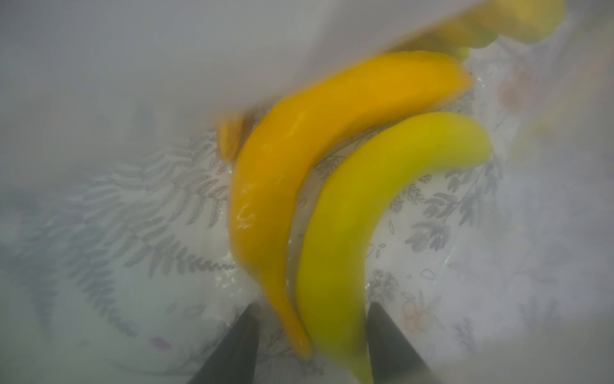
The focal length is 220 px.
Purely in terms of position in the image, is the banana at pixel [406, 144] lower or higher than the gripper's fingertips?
higher
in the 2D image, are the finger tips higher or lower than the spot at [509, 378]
higher
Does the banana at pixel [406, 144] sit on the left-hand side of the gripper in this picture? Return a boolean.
false
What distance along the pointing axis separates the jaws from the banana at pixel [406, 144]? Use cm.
4 cm
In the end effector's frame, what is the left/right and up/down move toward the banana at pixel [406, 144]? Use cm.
5 cm to the right and 6 cm up
